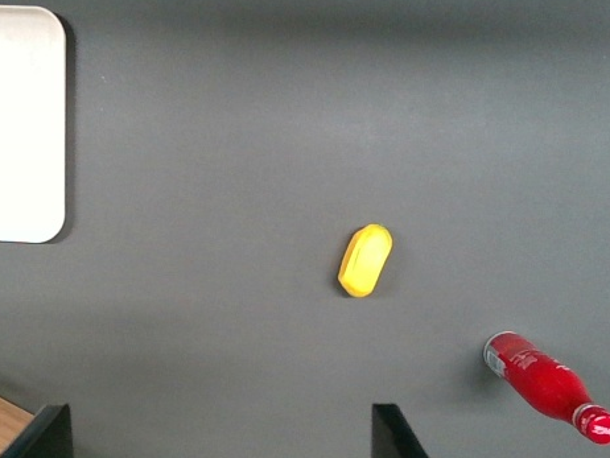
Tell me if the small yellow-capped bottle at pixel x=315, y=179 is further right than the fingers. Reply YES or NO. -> I don't see a small yellow-capped bottle.
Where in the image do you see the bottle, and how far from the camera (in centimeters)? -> x=548, y=388, 47.1 cm
